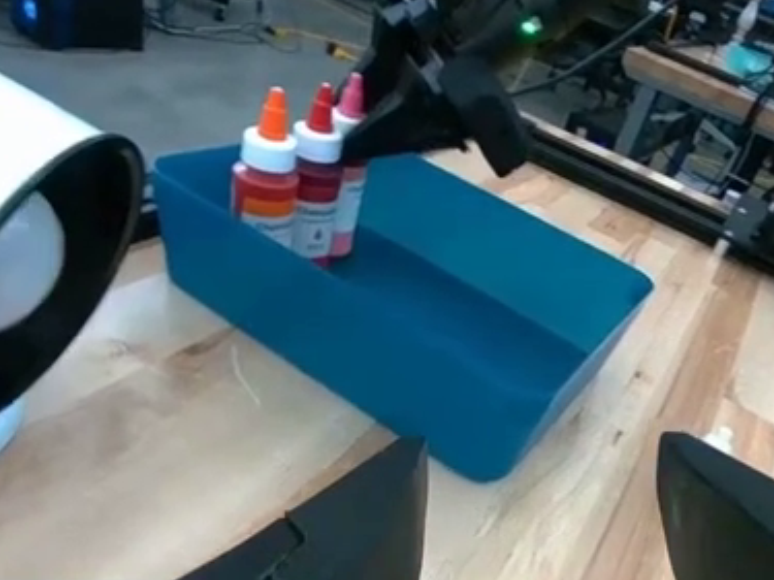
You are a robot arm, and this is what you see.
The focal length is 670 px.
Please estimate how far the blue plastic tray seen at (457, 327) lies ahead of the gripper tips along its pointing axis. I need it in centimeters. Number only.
32.4
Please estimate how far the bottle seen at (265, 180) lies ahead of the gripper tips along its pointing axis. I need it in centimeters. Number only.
26.5
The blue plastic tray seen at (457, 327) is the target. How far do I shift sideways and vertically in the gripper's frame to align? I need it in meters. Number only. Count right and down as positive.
-0.032, 0.081
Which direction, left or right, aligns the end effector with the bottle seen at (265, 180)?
left
